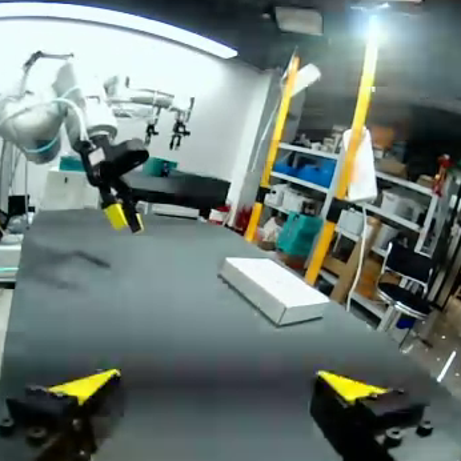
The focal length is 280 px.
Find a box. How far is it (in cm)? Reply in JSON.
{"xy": [275, 289], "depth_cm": 52.8}
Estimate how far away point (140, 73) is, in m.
2.571
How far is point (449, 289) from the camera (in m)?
3.117
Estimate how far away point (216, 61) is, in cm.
292.3
